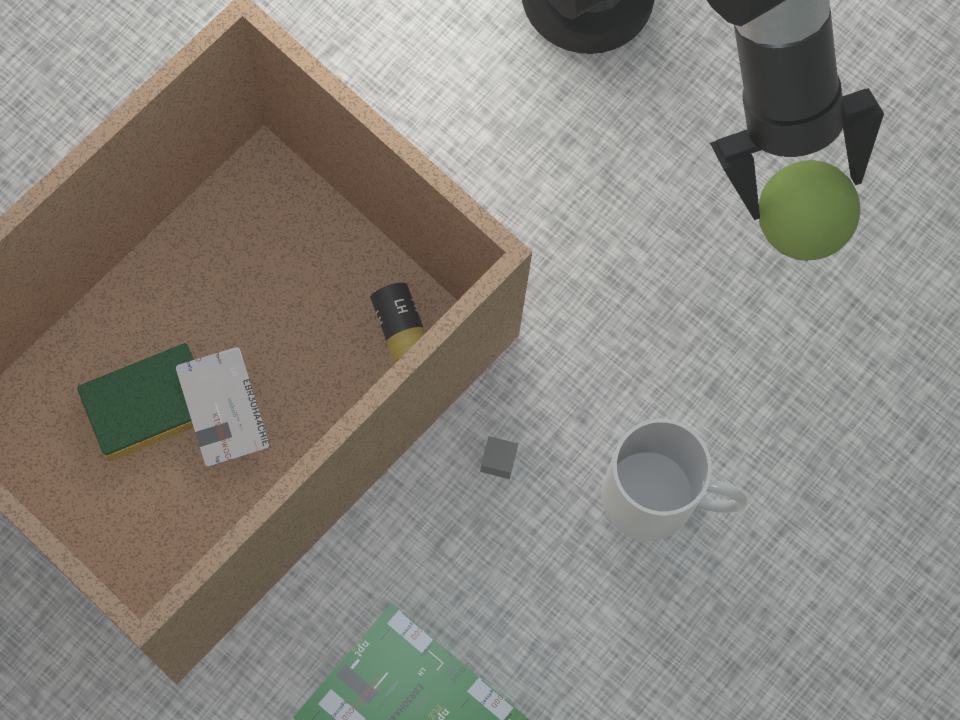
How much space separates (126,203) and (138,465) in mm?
214

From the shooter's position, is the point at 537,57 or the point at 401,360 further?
the point at 537,57

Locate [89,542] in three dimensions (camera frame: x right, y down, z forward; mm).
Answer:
(-315, 147, 1658)

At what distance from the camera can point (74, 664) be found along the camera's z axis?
163.4cm

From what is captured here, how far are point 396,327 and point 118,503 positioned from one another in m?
0.267

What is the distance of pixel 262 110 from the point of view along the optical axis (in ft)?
5.660

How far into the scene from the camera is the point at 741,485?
1.688 metres

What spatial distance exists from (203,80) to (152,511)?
35.3 centimetres

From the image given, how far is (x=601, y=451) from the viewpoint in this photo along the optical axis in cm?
169.3

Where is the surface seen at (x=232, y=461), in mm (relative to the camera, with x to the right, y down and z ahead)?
(-203, 83, 1679)

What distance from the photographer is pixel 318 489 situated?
1.515 metres

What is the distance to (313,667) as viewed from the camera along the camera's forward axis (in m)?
1.639

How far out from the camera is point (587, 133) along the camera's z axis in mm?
1768

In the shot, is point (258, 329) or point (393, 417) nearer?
point (393, 417)

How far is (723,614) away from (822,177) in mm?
364

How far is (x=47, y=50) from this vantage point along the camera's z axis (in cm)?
177.5

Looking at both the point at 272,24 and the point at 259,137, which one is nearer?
the point at 272,24

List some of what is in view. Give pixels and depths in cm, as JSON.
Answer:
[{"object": "block", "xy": [499, 457], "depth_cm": 166.3}, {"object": "card", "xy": [222, 406], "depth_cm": 166.1}]
